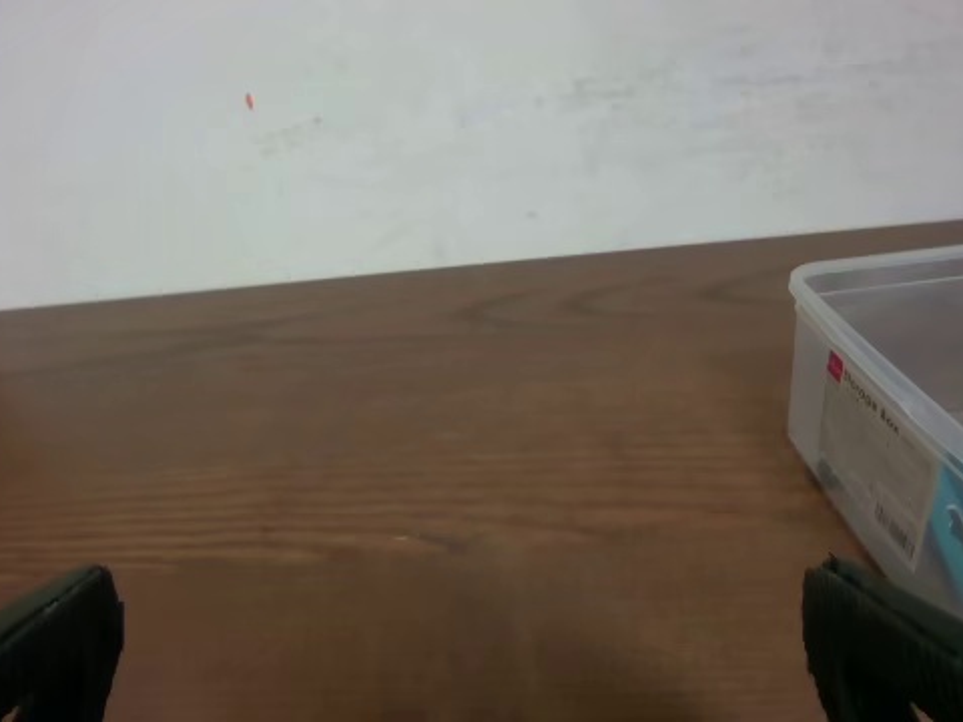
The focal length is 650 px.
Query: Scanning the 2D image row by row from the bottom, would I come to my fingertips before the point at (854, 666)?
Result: No.
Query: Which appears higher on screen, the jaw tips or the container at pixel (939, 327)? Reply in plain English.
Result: The container at pixel (939, 327) is higher in the frame.
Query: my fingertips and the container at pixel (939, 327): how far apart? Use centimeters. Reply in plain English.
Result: Around 34.7 cm, I'd say.
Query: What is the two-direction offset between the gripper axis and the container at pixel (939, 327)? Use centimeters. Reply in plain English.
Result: Move the gripper 23.9 cm right and 6.2 cm down.
